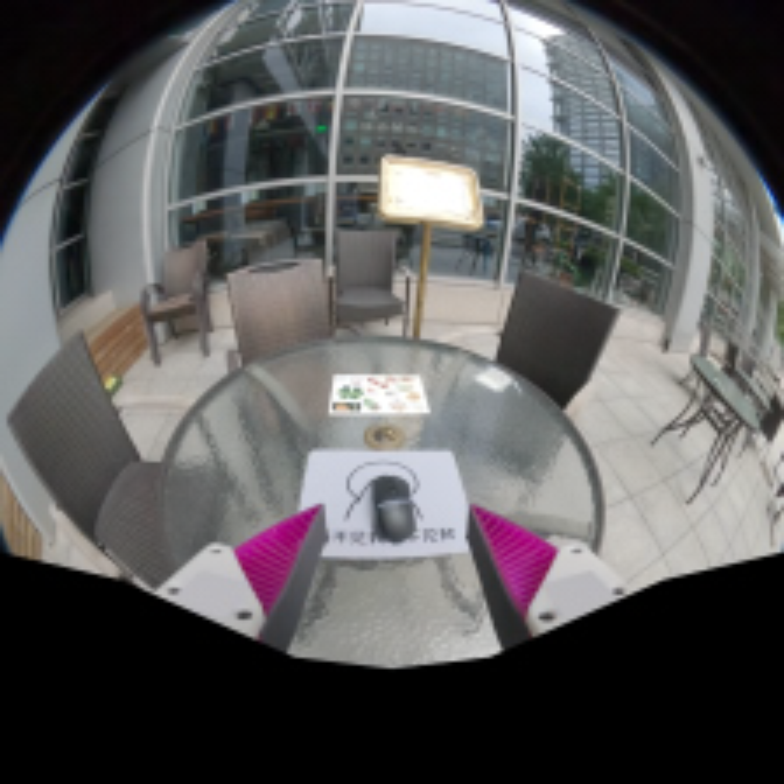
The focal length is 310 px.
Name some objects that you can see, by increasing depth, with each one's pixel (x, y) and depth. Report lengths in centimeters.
1. black computer mouse: [390, 495], 43.2 cm
2. white printed mouse pad: [334, 481], 49.2 cm
3. white printed mouse pad: [351, 393], 70.0 cm
4. gold sign stand: [411, 190], 103.6 cm
5. brown wicker chair: [554, 337], 123.0 cm
6. brown wicker chair: [274, 306], 136.2 cm
7. brown wicker chair: [183, 288], 230.9 cm
8. brown wicker chair: [362, 285], 253.7 cm

